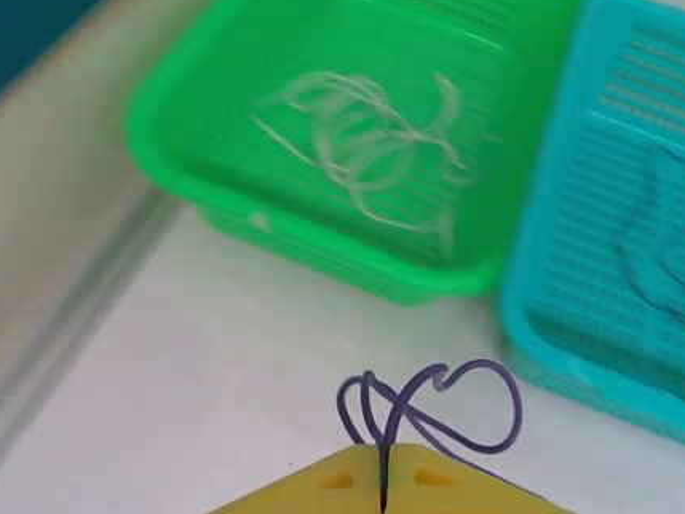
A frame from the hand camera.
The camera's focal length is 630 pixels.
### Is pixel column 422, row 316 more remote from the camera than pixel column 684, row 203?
nope

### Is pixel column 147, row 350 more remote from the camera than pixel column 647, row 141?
nope

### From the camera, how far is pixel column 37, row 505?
364 millimetres

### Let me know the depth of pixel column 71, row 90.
387 millimetres

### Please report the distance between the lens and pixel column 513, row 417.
413 millimetres

